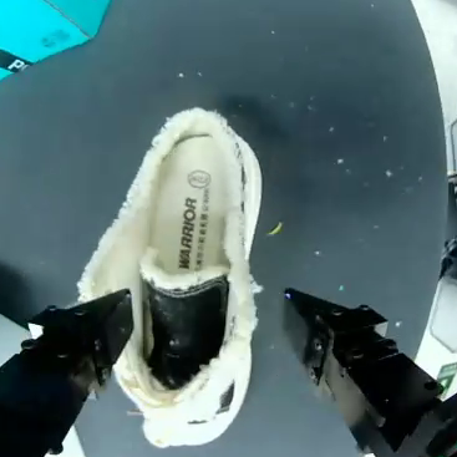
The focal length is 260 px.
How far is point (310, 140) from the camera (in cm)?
18.8
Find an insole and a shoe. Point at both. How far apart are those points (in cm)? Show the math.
Insole: pixel (192, 199), depth ≈ 15.5 cm
Shoe: pixel (176, 247), depth ≈ 15.1 cm
Gap in the image plane ≈ 2.9 cm
Depth gap = 15.5 - 15.1 = 0.4 cm
Straight-line distance = √(gap in the image plane² + depth gap²) = √(2.9² + 0.4²) = 2.9 cm
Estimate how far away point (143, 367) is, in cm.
13.0
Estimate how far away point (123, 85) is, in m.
0.24
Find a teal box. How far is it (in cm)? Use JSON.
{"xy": [54, 10], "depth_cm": 18.6}
